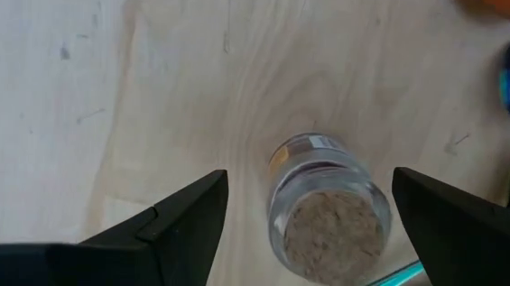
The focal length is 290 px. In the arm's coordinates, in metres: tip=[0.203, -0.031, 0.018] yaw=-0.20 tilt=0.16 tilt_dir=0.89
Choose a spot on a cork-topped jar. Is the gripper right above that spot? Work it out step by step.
Cork-topped jar: pixel (329, 204)
Going straight down, the gripper lands at: (308, 177)
Error right in the image ~ 0.002 m
Error up in the image ~ 0.002 m
Image right, in the arm's axes = (cos(yaw), sin(yaw)) = (cos(-0.20), sin(-0.20)) = (0.980, -0.199)
Image up, in the arm's axes = (-sin(yaw), cos(yaw)) = (0.199, 0.980)
Move = error right * image right + error up * image up = 0.002 * (0.980, -0.199) + 0.002 * (0.199, 0.980) = (0.002, 0.002) m
Goal = tip + move = (0.203, -0.031) + (0.002, 0.002) = (0.205, -0.029) m
Distance to move = sqrt(0.002**2 + 0.002**2) = 0.003 m
Lined up (within 0.02 m)? 0.003 < 0.02, so yes
